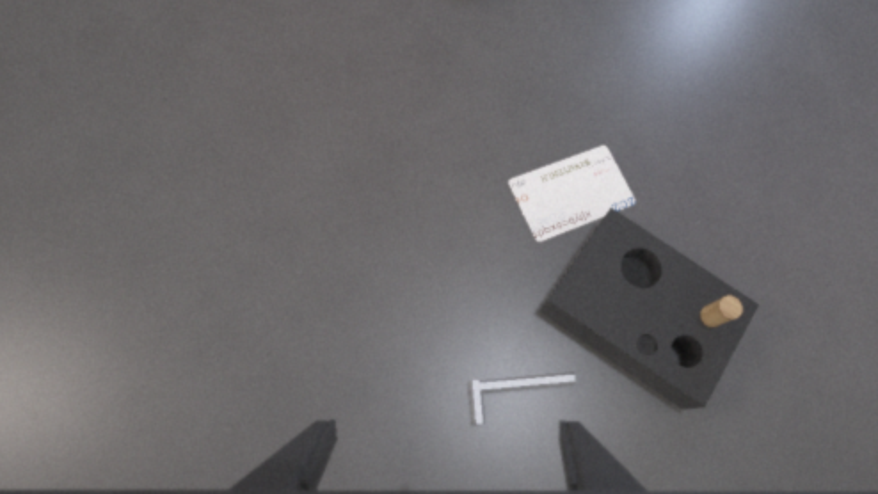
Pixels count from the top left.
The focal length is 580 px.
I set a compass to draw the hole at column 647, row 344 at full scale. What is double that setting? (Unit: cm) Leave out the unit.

1.5

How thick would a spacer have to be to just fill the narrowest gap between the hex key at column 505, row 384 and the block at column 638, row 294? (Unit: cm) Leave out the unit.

2.3

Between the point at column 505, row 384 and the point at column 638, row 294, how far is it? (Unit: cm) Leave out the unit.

10.9

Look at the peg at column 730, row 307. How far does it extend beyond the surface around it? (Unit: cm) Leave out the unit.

2.7

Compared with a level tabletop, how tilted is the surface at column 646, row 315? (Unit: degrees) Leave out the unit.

0

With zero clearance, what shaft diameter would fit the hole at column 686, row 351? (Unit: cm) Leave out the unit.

2.2

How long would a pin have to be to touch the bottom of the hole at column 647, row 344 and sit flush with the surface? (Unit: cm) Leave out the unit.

0.5

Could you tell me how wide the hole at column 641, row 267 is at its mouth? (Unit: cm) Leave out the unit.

2.9

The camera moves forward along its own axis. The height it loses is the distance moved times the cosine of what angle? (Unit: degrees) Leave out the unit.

19

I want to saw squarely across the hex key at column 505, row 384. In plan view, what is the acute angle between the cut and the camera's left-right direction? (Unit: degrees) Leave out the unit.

84

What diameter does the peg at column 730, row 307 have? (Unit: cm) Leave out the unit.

1.5

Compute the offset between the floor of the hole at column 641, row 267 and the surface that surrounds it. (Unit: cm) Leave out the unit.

1.9

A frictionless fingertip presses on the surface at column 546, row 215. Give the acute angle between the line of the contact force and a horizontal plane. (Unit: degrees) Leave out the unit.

90

